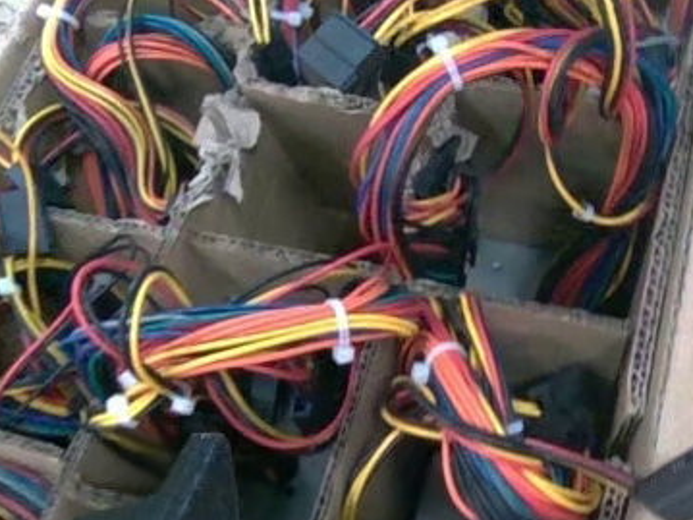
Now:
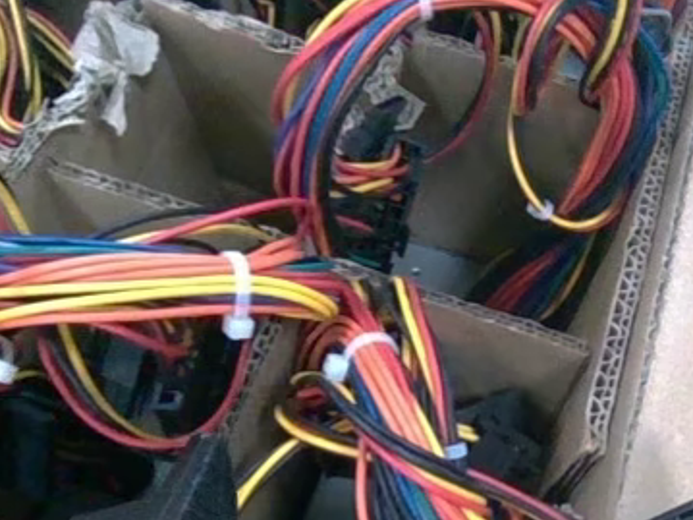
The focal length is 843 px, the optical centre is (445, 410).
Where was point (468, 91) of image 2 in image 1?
[514, 117]
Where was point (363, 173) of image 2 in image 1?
[431, 207]
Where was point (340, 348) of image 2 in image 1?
[422, 357]
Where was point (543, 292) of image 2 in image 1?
[601, 276]
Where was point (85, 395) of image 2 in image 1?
[241, 413]
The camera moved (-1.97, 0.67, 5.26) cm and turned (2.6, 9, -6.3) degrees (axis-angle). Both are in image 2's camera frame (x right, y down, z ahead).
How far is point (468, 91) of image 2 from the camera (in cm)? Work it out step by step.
Same point in image 1: (514, 117)
Lens distortion: small
Without the rotation = (514, 117) rotated by (-2.6, -9, 6.3) degrees = (411, 162)
Disparity in y = 162 − 91 = 71 px
Pixels from centre = 162 − 410 = -248 px
Depth = (focal length × move down − pixels from centre × move ahead) ÷ disparity = (843 × 0.67 − (-248) × 5.26) ÷ 71 = (564.81 − (-1304.48)) ÷ 71 = 1869.29 ÷ 71 = 26.3 cm
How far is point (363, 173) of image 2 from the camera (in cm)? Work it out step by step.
Same point in image 1: (431, 207)
Lens distortion: small
Without the rotation = (431, 207) rotated by (-2.6, -9, 6.3) degrees = (319, 237)
Disparity in y = 237 − 173 = 64 px
Pixels from centre = 237 − 410 = -173 px
Depth = (focal length × move down − pixels from centre × move ahead) ÷ disparity = (843 × 0.67 − (-173) × 5.26) ÷ 64 = (564.81 − (-909.98)) ÷ 64 = 1474.79 ÷ 64 = 23.0 cm
